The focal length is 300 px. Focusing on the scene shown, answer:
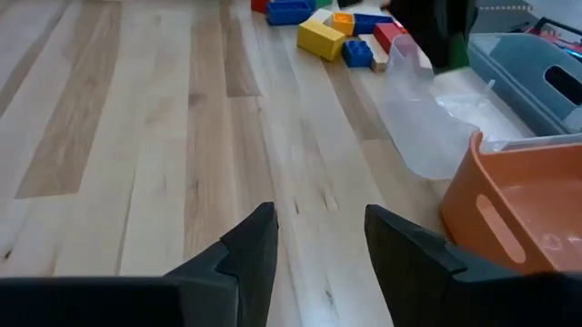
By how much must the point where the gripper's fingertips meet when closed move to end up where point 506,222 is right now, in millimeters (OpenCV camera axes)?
(123, 18, 75)

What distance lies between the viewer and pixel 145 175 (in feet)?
0.86

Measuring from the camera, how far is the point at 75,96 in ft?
1.05

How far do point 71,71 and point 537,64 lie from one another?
550mm

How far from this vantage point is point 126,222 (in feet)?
0.77

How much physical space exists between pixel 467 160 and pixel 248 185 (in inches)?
7.01

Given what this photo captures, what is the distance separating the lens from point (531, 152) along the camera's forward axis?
25.7 centimetres

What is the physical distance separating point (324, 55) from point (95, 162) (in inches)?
12.07

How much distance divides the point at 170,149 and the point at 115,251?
0.345 ft

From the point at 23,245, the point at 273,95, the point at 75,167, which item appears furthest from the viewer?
the point at 273,95

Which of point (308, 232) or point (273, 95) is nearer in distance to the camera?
point (308, 232)

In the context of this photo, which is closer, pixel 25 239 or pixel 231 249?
pixel 231 249

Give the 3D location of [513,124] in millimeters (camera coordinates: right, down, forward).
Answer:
(268, -49, 357)

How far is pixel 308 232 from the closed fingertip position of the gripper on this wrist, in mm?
139

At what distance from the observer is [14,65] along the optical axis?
34.2 cm

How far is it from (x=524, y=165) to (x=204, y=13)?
476 millimetres

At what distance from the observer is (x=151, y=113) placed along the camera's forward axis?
0.31 m

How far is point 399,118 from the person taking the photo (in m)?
0.30

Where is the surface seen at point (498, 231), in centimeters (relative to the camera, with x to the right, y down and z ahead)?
(13.7, 4.4, 19.5)

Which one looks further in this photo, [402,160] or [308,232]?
[402,160]

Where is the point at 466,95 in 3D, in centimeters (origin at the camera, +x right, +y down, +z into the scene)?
(22.9, -9.2, 38.8)

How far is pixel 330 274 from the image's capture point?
0.22m

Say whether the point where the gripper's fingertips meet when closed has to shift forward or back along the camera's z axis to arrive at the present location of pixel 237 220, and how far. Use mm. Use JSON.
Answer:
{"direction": "forward", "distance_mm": 135}

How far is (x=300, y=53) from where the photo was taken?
41.8cm

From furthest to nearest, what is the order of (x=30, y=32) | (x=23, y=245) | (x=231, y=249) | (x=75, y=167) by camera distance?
(x=30, y=32), (x=75, y=167), (x=23, y=245), (x=231, y=249)

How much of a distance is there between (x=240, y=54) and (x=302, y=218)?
25.9cm

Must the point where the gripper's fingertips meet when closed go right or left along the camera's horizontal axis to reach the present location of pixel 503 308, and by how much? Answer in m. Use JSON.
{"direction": "right", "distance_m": 0.021}
